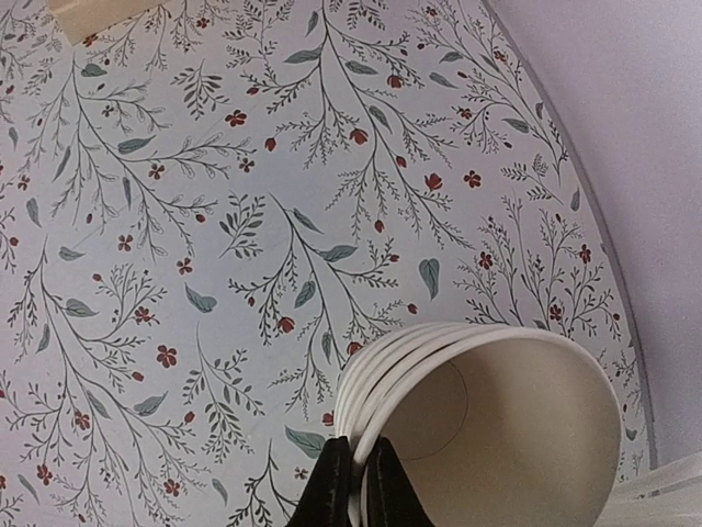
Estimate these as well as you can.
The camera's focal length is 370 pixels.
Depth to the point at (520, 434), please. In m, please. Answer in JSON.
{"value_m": 0.131}
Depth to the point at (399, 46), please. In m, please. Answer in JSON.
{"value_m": 0.333}
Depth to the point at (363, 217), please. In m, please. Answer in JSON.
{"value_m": 0.292}
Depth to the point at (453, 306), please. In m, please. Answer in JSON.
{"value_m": 0.293}
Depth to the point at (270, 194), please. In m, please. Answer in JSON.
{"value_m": 0.282}
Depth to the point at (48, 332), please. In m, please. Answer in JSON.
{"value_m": 0.228}
